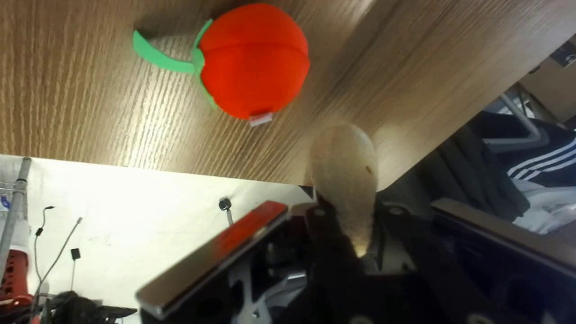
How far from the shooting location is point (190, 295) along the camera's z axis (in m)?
0.084

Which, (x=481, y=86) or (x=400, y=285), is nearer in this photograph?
(x=400, y=285)

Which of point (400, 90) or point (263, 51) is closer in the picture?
point (263, 51)

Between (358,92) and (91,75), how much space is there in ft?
0.535

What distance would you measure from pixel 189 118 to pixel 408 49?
0.481 feet

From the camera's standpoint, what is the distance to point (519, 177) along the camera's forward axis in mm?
833

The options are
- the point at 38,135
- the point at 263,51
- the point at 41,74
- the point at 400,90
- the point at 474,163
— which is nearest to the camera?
the point at 263,51

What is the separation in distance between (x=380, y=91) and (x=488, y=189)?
0.618 meters

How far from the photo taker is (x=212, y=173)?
10.40 inches

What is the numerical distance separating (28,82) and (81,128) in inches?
1.49

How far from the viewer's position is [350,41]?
194 millimetres

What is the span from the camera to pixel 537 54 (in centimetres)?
24.6

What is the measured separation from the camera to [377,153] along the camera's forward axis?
0.306 metres

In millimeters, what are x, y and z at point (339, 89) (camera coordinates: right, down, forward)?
(35, -50, 224)

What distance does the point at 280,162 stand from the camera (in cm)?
27.6

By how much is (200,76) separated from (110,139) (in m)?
0.099

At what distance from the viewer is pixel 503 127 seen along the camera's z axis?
35.76 inches

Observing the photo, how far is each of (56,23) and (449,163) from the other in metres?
0.771

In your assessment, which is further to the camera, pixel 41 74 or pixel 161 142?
pixel 161 142

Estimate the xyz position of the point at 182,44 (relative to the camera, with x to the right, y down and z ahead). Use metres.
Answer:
(-0.055, -0.061, 0.171)

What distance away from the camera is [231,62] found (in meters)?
0.137

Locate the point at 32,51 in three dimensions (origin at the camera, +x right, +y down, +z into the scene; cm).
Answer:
(-12.1, -5.3, 15.6)

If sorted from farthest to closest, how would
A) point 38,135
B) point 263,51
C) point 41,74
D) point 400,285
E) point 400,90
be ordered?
1. point 400,90
2. point 38,135
3. point 41,74
4. point 263,51
5. point 400,285
